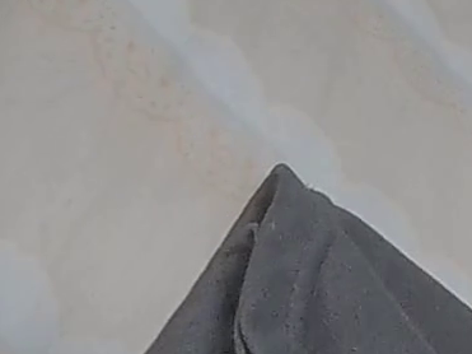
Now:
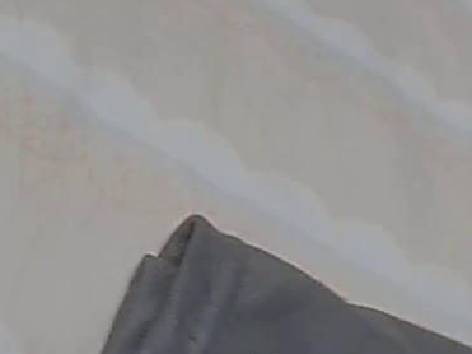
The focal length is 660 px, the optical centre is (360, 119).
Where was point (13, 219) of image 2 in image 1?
[85, 164]
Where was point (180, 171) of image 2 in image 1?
[273, 159]
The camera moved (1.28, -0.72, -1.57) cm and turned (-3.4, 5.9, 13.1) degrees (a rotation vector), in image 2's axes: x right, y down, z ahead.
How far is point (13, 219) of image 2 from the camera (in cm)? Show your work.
Match in image 1: (85, 164)
Lens distortion: too large to triangulate
Depth by eye ≈ 14.6 cm
